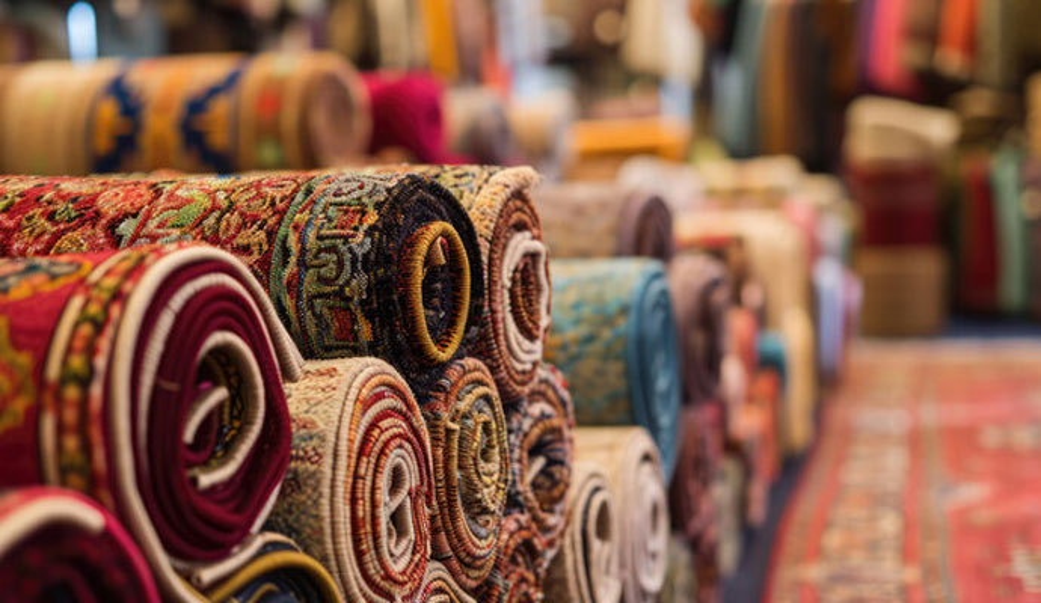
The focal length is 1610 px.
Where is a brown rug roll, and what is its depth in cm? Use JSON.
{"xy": [700, 321], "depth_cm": 211.9}
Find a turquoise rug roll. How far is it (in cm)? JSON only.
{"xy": [617, 345], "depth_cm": 173.4}
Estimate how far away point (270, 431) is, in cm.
118.7
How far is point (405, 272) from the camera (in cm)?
130.3
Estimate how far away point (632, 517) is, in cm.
165.8
